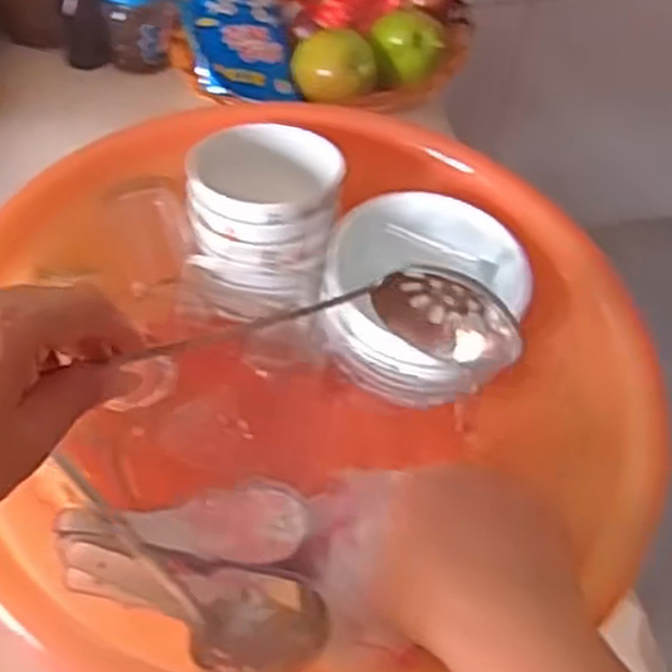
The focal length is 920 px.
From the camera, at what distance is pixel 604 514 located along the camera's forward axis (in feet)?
1.51

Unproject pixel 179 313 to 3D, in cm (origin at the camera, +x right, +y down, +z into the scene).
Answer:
(-9.5, -1.4, 55.4)

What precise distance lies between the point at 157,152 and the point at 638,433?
31.9 centimetres

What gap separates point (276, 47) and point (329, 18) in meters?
0.06

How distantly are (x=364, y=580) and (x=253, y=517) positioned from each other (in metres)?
0.07

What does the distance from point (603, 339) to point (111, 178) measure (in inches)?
11.99

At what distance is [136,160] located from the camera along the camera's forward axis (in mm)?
572

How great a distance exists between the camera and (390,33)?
0.73m

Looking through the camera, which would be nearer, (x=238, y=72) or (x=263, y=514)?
(x=263, y=514)

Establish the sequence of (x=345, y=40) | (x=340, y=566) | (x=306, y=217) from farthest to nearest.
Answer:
(x=345, y=40) > (x=306, y=217) > (x=340, y=566)

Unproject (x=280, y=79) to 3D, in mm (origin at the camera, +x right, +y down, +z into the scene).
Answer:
(-46, -214, 750)

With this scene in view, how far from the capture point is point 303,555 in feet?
1.64

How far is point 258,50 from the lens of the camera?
2.438 ft

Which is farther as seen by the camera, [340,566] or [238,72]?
[238,72]

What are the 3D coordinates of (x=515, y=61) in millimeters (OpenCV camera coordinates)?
(214, -332, 1112)

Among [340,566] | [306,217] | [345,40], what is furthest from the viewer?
[345,40]

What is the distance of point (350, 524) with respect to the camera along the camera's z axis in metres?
0.50

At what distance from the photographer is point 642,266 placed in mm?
1502

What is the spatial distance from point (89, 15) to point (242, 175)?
1.064ft

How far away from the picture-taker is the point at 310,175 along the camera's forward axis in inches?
22.37

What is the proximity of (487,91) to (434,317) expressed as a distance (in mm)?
724

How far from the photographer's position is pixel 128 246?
0.58 metres
